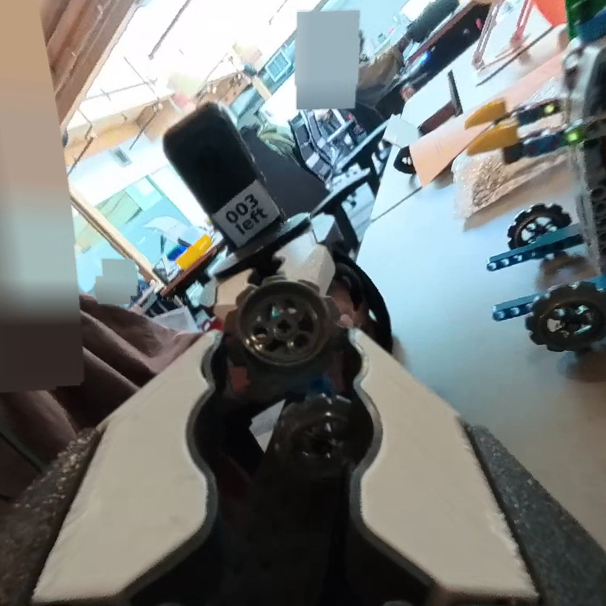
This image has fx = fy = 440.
closest between the grey wheel located at (279, 323) and the spot at pixel (332, 459): the grey wheel located at (279, 323)
straight-line distance the spot at pixel (64, 428) to the grey wheel located at (279, 323): 29 cm
depth at the spot at pixel (64, 428): 34 cm
distance from camera to the spot at pixel (88, 560): 6 cm
the spot at pixel (237, 398) distance to camera: 45 cm
the spot at pixel (27, 447) z-depth: 32 cm
depth of the spot at pixel (374, 107): 304 cm
depth at the spot at pixel (228, 125): 28 cm
